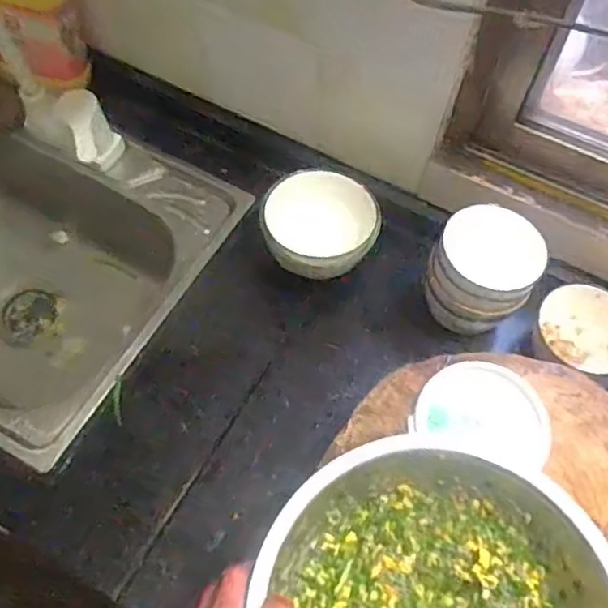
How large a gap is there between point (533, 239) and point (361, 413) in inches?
10.27

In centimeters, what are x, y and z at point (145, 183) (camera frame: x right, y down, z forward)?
(-20.8, -15.8, 83.6)

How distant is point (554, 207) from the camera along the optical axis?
69.3 cm

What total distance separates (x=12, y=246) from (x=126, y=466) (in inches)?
20.20

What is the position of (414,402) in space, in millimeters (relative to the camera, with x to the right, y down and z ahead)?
(105, 94, 607)

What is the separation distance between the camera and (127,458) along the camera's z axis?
0.653m

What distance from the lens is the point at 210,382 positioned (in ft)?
2.258

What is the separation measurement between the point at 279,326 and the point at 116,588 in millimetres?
307

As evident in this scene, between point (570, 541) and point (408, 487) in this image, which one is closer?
point (570, 541)

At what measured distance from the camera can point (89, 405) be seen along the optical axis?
0.677 m

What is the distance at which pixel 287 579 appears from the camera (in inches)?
19.75

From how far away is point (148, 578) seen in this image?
23.49 inches

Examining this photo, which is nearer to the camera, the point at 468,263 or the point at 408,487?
the point at 408,487

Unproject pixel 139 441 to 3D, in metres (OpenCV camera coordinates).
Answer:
(-0.170, 0.143, 0.662)

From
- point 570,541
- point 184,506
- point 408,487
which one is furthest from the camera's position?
point 184,506

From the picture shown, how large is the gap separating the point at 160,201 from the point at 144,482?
14.14 inches

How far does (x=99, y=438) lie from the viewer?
2.168ft

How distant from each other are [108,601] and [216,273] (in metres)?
0.364

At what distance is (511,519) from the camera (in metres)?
0.522

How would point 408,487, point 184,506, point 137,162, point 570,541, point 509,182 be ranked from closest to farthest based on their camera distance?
point 570,541
point 408,487
point 184,506
point 509,182
point 137,162

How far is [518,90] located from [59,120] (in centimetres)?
53.7

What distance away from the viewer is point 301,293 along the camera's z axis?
736 millimetres
